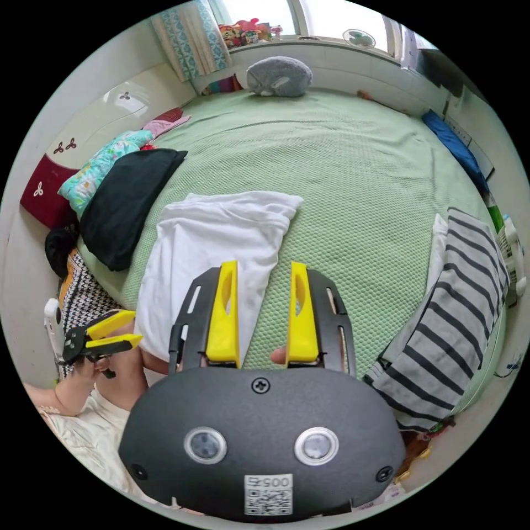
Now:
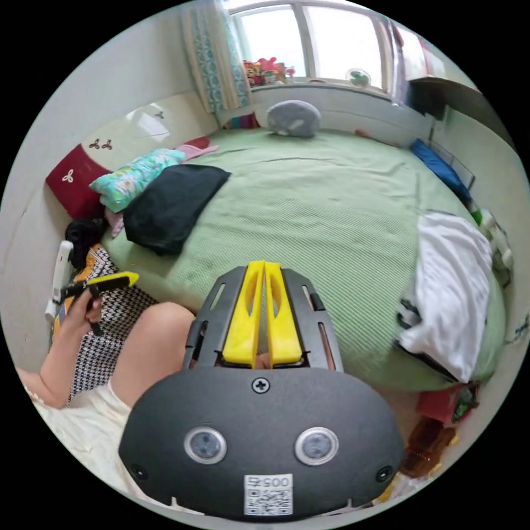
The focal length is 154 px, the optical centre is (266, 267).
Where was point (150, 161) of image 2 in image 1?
[109, 152]
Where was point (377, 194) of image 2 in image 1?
[379, 174]
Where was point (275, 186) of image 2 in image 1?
[235, 164]
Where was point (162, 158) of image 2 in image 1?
[121, 145]
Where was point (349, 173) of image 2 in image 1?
[342, 140]
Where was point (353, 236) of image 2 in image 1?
[329, 249]
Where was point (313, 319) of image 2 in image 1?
moved
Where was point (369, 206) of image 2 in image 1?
[365, 193]
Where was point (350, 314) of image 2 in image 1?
hidden
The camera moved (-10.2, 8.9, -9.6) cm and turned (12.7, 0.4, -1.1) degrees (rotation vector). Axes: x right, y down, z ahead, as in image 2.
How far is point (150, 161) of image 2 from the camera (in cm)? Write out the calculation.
Match in image 1: (109, 152)
Lens distortion: too large to triangulate
Estimated depth ≈ 50.8 cm
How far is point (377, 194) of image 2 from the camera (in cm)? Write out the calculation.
Match in image 1: (379, 174)
Lens distortion: too large to triangulate
Estimated depth ≈ 36.7 cm
